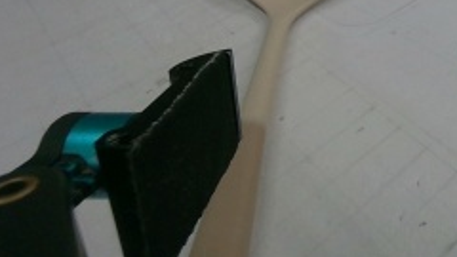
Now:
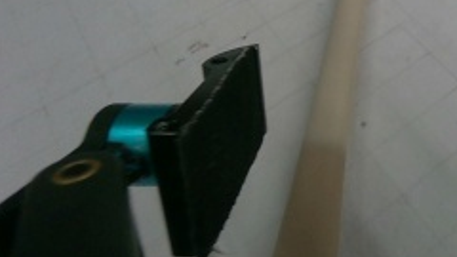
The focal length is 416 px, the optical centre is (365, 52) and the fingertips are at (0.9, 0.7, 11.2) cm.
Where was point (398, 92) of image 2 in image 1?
[307, 97]
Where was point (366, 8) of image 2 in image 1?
[286, 48]
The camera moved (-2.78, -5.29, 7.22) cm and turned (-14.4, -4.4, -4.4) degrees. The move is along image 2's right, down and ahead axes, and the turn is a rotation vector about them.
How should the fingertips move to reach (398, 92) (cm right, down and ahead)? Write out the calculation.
Match in image 1: (307, 97)
Lens distortion: small
With the camera's turn undone = (307, 97) rotated by (14.4, 4.4, 4.4) degrees = (340, -11)
Shift in y = -11 - 92 = -103 px
Pixels from centre = -11 - 52 = -63 px
Depth = (focal length * move down - pixels from centre * move ahead) / shift = (416 * (-5.29) - (-63) * 7.22) / (-103) = (-2200.64 - (-454.86)) / (-103) = -1745.78 / (-103) = 16.9 cm
Right of the camera = (x - centre x) * depth / focal length = (398 - 365) * 16.9 / 416 = 1.3 cm
Down from the camera = (y - centre y) * depth / focal length = (92 - 52) * 16.9 / 416 = 1.6 cm
Offset = (right, down, depth) - fingertips = (1.3, 1.6, 16.9) - (0.9, 0.7, 11.2) = (0.4, 0.9, 5.7) cm
Between the fingers? no
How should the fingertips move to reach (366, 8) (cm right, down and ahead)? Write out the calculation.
Match in image 1: (286, 48)
Lens distortion: small
With the camera's turn undone = (286, 48) rotated by (14.4, 4.4, 4.4) degrees = (321, -63)
Shift in y = -63 - 8 = -71 px
Pixels from centre = -63 - 52 = -115 px
Depth = (focal length * move down - pixels from centre * move ahead) / shift = (416 * (-5.29) - (-115) * 7.22) / (-71) = (-2200.64 - (-830.3)) / (-71) = -1370.34 / (-71) = 19.3 cm
Right of the camera = (x - centre x) * depth / focal length = (366 - 365) * 19.3 / 416 = 0.0 cm
Down from the camera = (y - centre y) * depth / focal length = (8 - 52) * 19.3 / 416 = -2.0 cm
Offset = (right, down, depth) - fingertips = (0.0, -2.0, 19.3) - (0.9, 0.7, 11.2) = (-0.9, -2.7, 8.1) cm
Between the fingers? no
